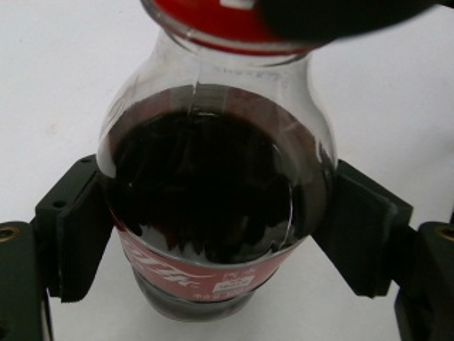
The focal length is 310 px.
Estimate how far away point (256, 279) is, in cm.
8.7
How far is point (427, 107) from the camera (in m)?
0.266
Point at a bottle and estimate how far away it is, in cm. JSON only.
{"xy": [216, 157], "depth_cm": 6.8}
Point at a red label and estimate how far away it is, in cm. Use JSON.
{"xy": [193, 282], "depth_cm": 8.5}
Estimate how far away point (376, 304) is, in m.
0.183
